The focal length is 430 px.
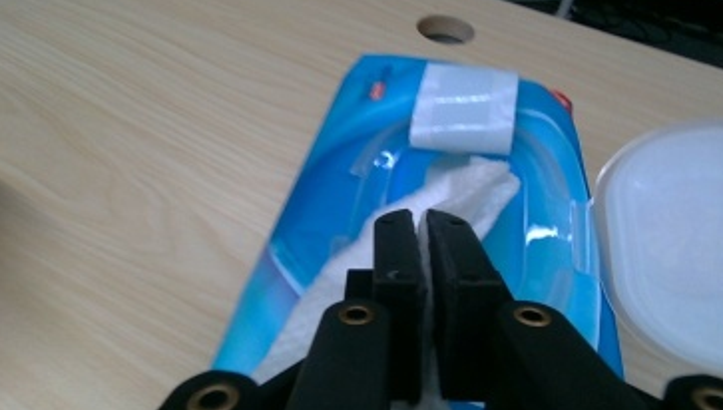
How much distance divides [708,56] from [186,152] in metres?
2.133

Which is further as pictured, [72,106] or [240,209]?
[72,106]

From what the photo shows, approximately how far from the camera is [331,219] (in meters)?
0.152

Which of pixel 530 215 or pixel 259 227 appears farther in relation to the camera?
pixel 259 227

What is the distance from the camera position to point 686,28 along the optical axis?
1.827m

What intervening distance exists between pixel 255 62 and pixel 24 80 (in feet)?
0.499

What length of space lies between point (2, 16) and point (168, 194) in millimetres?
249

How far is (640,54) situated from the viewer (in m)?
0.358

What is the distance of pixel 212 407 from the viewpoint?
5.7 centimetres

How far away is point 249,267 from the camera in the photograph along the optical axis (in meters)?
0.210

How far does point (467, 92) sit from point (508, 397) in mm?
130

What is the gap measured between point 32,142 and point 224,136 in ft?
0.358

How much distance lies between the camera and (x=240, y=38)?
34.3 centimetres

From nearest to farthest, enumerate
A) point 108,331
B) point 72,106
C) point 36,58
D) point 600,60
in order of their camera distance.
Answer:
point 108,331
point 72,106
point 36,58
point 600,60

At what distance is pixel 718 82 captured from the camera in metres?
0.335

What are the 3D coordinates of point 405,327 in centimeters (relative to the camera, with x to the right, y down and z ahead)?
(0.8, 2.1, 7.5)

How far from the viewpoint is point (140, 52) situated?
0.324 m

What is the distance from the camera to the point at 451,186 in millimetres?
143

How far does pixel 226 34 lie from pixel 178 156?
0.138m

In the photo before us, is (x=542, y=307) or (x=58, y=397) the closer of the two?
(x=542, y=307)

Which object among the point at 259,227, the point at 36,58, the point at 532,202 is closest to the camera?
the point at 532,202

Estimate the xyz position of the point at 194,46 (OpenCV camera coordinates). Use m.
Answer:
(-0.127, -0.120, 0.333)

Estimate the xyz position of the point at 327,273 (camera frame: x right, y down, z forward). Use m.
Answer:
(-0.009, 0.019, 0.120)
